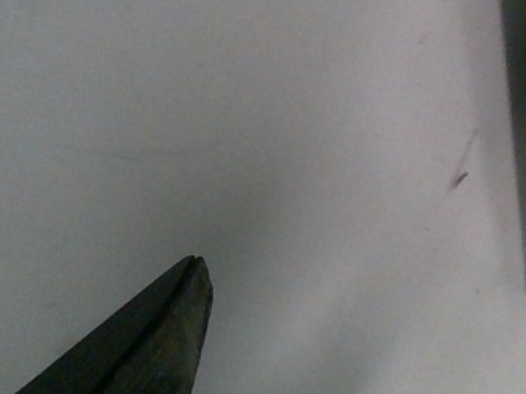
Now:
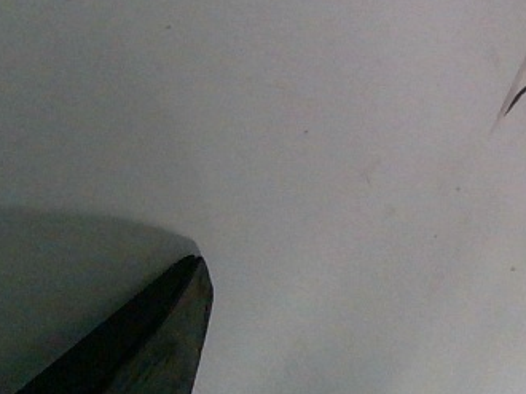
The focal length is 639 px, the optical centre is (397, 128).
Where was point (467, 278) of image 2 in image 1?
[441, 288]
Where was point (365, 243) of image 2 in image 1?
[374, 251]
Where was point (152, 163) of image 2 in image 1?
[291, 203]
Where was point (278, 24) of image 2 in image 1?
[334, 152]
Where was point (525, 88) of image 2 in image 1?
[465, 174]
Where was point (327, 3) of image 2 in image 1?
[353, 143]
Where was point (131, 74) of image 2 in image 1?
[288, 172]
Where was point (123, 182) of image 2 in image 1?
[283, 209]
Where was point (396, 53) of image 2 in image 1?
[384, 160]
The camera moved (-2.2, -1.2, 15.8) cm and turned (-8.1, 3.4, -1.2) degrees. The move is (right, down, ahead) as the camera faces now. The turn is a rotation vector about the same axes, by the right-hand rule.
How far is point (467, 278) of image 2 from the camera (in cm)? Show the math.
Match in image 1: (441, 288)
Lens distortion: small
With the camera's turn undone = (441, 288) rotated by (8.1, -3.4, 1.2) degrees = (400, 195)
Disparity in y = 195 - 278 = -83 px
Pixels from centre = 195 - 128 = 67 px
Depth = (focal length · move down - pixels from centre · move ahead) / disparity = (639 · (-1.2) - 67 · 15.8) / (-83) = (-766.8 - 1058.6) / (-83) = -1825.4 / (-83) = 22.0 cm
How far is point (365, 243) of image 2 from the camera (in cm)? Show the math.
Match in image 1: (374, 251)
Lens distortion: small
With the camera's turn undone = (374, 251) rotated by (8.1, -3.4, 1.2) degrees = (335, 159)
Disparity in y = 159 - 243 = -84 px
Pixels from centre = 159 - 128 = 31 px
Depth = (focal length · move down - pixels from centre · move ahead) / disparity = (639 · (-1.2) - 31 · 15.8) / (-84) = (-766.8 - 489.8) / (-84) = -1256.6 / (-84) = 15.0 cm
